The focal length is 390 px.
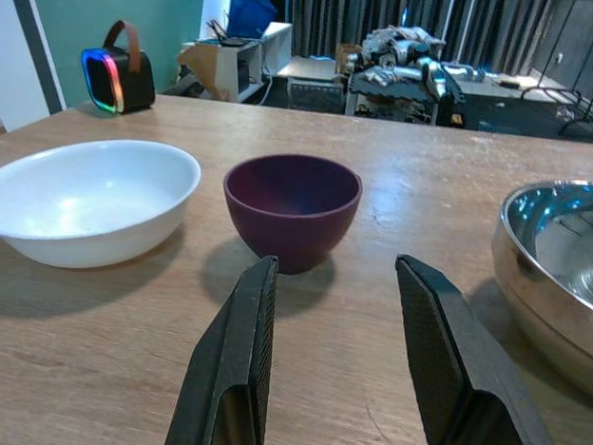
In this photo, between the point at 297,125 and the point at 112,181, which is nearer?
the point at 112,181

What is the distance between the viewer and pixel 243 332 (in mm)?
74

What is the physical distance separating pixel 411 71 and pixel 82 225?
1556 mm

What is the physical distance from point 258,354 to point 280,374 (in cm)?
16.2

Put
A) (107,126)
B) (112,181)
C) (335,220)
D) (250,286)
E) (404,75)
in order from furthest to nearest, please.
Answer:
(404,75), (107,126), (112,181), (335,220), (250,286)

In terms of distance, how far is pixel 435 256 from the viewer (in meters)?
0.324

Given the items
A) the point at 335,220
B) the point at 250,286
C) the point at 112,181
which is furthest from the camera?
the point at 112,181

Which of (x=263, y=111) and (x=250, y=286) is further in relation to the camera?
(x=263, y=111)

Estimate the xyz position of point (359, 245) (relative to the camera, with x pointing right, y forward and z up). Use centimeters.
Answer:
(5.5, 33.1, -2.0)

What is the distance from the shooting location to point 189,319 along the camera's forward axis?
0.833 ft

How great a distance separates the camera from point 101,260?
0.865 ft

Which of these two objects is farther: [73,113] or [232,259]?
[73,113]

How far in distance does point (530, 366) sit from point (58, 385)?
27.3 cm

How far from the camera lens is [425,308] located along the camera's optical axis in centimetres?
8.5

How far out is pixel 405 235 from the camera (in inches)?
13.77

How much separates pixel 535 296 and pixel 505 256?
0.102 ft

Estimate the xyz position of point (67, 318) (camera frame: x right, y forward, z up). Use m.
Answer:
(-0.148, 0.247, -0.062)

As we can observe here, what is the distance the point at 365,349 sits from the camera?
24.0 cm

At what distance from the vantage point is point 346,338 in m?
0.247

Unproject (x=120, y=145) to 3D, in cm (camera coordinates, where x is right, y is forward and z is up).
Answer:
(-16.7, 36.1, 7.3)

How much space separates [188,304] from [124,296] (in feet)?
0.147

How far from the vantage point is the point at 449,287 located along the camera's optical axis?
8.6 cm

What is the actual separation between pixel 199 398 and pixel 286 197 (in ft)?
0.903
